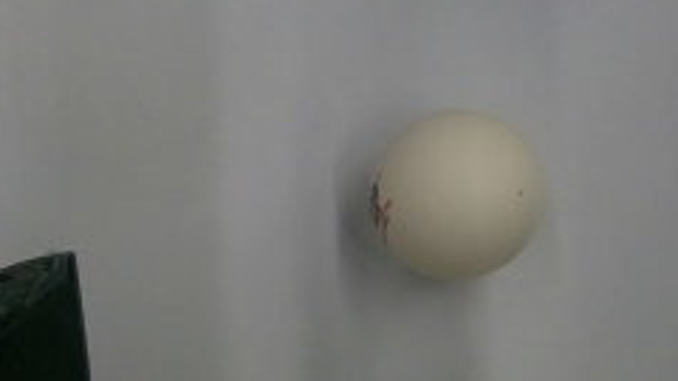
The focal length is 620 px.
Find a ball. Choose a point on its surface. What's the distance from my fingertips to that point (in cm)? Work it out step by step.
Where the fingertips would meet: at (383, 275), depth ≈ 11.4 cm
Ball: at (459, 196), depth ≈ 13.3 cm
Ahead = object depth - fingertip depth = 13.3 - 11.4 = 1.9 cm
Right of the fingertips ≈ 1.8 cm
Down from the fingertips ≈ -1.6 cm
Total distance = sqrt(ahead^2 + right^2 + down^2) = sqrt(1.9^2 + 1.8^2 + (-1.6)^2) = 3.1 cm
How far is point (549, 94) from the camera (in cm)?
17.1
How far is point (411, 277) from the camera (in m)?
0.168
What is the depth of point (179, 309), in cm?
17.2
